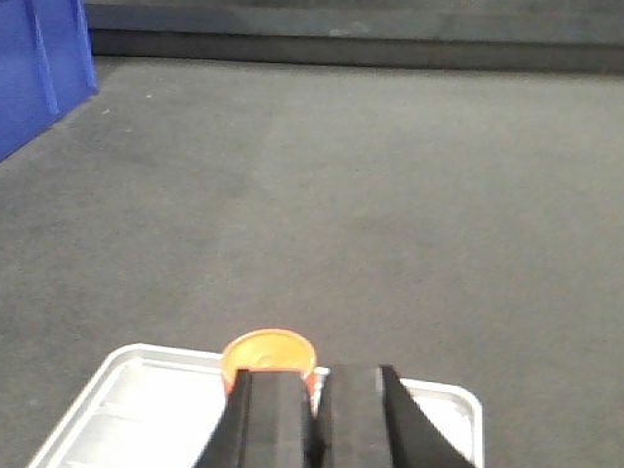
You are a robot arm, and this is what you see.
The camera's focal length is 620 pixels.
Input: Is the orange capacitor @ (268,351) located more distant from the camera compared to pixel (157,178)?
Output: no
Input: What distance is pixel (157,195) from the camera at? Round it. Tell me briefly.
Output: About 62cm.
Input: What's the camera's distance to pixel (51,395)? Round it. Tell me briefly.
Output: Maybe 39cm.
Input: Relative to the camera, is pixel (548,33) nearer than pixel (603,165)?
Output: no
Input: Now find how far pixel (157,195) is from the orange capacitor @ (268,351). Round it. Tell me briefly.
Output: Just about 35cm.
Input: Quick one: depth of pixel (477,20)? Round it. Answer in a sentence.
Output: The camera is 88cm from pixel (477,20).
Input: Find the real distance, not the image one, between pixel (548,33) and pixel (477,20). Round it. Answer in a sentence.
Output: The distance is about 10cm.
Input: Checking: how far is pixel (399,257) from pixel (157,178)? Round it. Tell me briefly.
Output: roughly 27cm
